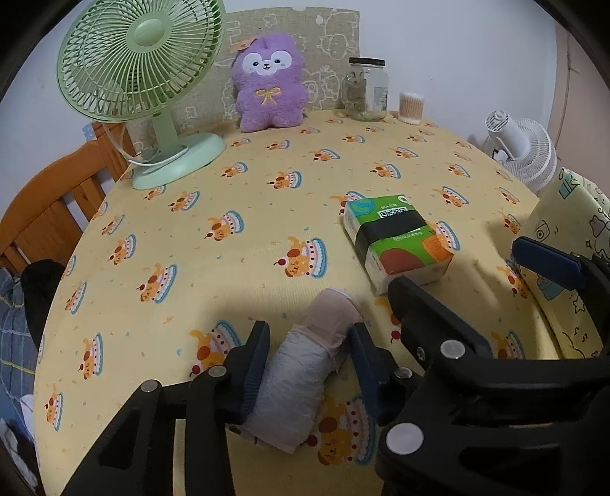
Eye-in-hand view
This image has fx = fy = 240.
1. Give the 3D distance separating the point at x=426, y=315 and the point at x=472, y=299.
3.9 inches.
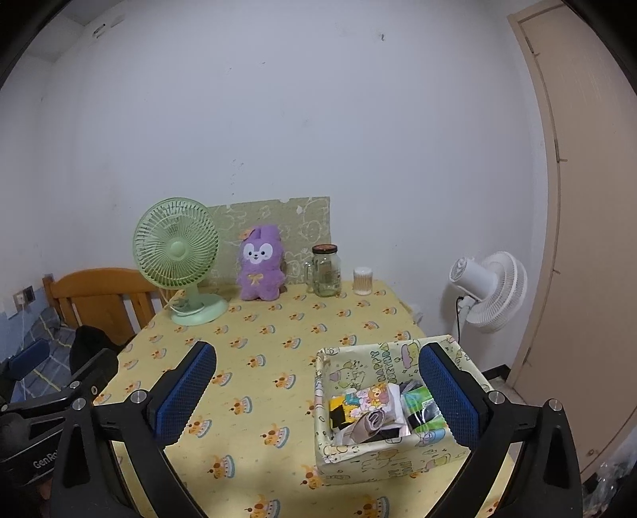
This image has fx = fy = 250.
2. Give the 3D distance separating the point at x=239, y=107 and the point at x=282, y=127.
6.4 inches.
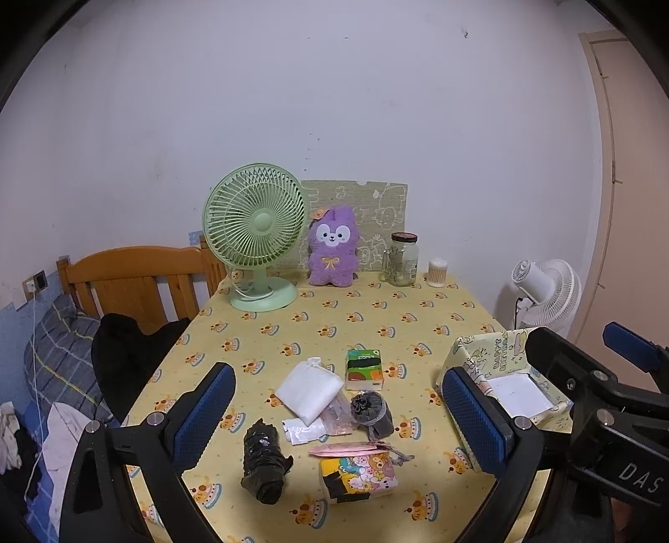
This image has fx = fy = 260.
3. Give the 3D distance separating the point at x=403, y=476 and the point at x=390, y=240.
26.1 inches.
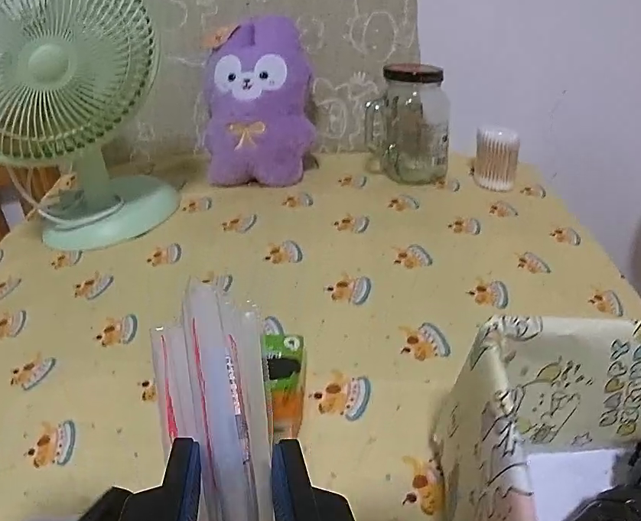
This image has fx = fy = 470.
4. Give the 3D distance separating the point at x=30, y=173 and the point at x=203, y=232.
14.7 inches.
